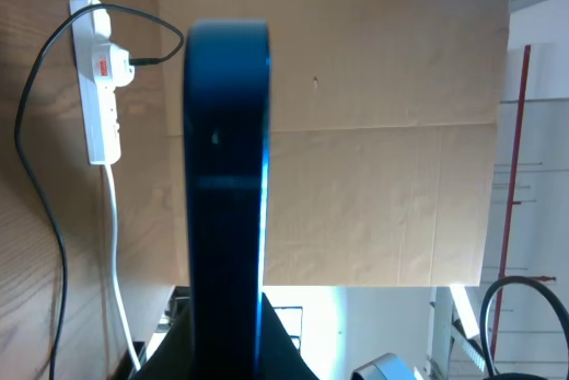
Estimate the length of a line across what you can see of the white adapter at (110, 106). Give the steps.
Actual size ≈ 18.9 cm
Opposite edges: (98, 10), (117, 160)
Apparent size = √((117 - 98)² + (160 - 10)²) = 151 px
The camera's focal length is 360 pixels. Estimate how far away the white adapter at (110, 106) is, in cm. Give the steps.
Distance from the camera = focal length · actual size / apparent size = 360 · 18.9 / 151 = 45.1 cm
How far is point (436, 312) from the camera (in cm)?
337.5
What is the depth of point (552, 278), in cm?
306.4
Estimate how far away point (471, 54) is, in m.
0.783
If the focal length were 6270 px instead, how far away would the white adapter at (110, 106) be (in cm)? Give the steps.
Distance from the camera = focal length · actual size / apparent size = 6270 · 18.9 / 151 = 784.8 cm
